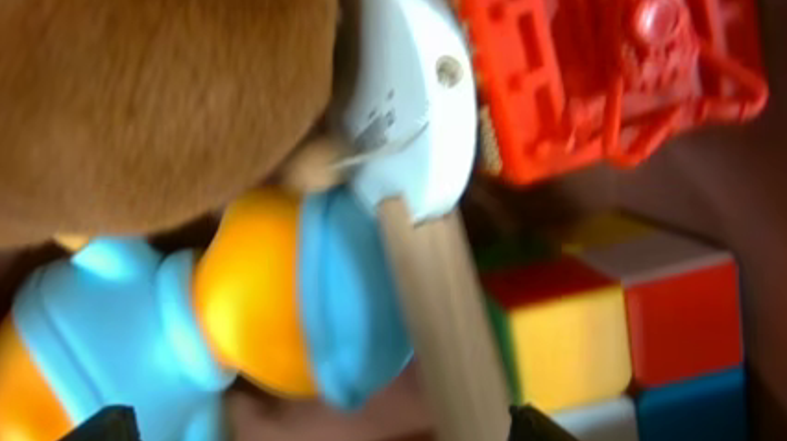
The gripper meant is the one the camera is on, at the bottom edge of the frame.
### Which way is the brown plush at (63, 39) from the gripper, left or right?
Left.

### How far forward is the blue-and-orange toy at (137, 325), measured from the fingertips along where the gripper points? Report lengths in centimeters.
About 3 centimeters.

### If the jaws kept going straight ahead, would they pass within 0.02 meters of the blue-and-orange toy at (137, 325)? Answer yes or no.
No.

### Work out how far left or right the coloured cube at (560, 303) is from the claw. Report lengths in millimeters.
48 millimeters right.

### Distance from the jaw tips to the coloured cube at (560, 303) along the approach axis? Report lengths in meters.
About 0.03 meters.

